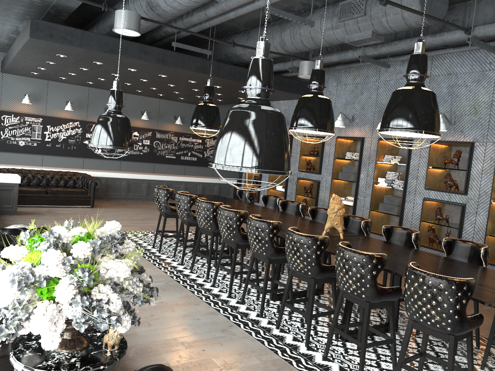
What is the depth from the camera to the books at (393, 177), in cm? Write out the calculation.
Edges: (385, 178), (399, 177)
Real size parallel to the image plane ~ 25.6 cm
Size in the image = sqrt((399 - 385)**2 + (178 - 177)**2) = 14 px
Focal length ~ 430 px
Distance = focal length * real size / size in the image = 430 * 25.6 / 14 = 786.3 cm
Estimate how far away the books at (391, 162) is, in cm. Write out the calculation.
Edges: (383, 161), (399, 163)
Real size parallel to the image plane ~ 29.8 cm
Size in the image = sqrt((399 - 383)**2 + (163 - 161)**2) = 16 px
Distance = focal length * real size / size in the image = 430 * 29.8 / 16 = 800.9 cm
